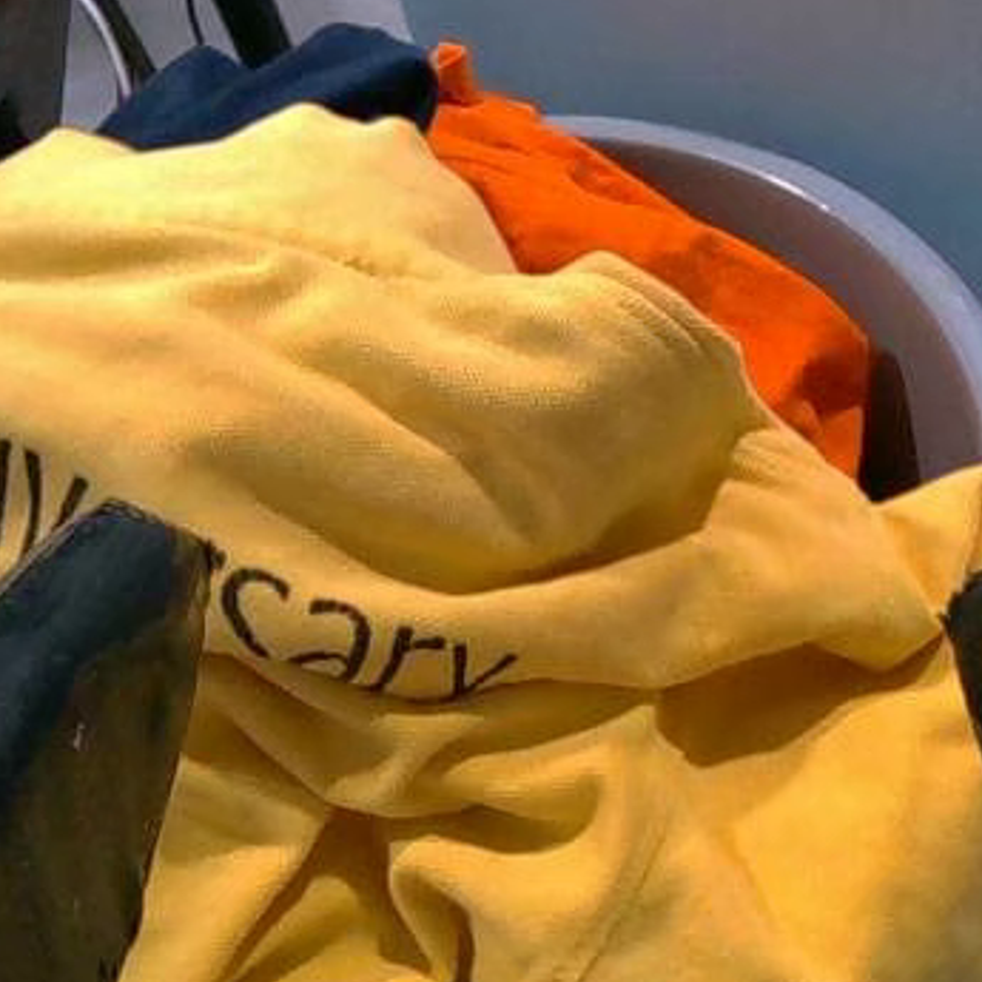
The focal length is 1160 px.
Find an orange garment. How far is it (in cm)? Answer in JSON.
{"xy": [562, 203], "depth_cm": 32.7}
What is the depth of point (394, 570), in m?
0.22
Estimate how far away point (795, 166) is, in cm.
36.5
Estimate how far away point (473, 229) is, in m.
0.26
